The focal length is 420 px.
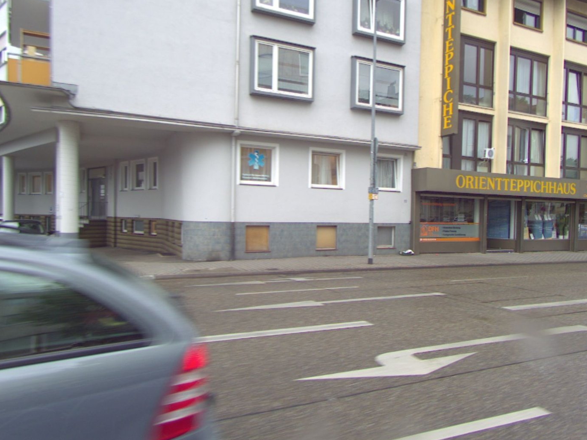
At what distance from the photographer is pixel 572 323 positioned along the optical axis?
646cm

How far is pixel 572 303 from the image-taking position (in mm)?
8022

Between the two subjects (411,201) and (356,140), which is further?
(411,201)

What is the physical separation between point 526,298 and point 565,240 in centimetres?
1697

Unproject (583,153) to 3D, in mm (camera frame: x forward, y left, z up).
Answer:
(23698, -15969, 3549)

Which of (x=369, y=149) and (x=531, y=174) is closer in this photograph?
(x=369, y=149)

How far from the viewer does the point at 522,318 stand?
6.71 meters

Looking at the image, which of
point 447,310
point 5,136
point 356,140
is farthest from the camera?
point 5,136

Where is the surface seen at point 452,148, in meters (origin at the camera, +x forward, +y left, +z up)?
(19.00, -7.05, 3.05)

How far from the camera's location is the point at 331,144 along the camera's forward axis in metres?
16.0

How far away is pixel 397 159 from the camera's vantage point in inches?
691

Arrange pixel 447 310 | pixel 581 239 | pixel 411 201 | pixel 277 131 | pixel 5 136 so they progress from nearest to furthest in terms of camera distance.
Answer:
pixel 447 310, pixel 277 131, pixel 411 201, pixel 5 136, pixel 581 239

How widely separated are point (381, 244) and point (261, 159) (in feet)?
20.3

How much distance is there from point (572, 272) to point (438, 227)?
5.86 metres

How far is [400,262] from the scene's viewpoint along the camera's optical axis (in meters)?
15.0

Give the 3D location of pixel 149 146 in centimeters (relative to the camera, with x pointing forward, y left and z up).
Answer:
(1800, 621, 304)

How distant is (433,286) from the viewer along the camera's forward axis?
32.3 feet

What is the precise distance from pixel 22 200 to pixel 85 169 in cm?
794

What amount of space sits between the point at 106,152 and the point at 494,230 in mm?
19455

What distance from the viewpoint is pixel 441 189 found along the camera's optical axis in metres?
17.6

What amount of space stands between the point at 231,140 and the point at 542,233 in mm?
17063

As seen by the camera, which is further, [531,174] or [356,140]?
[531,174]

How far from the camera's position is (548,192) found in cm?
2041
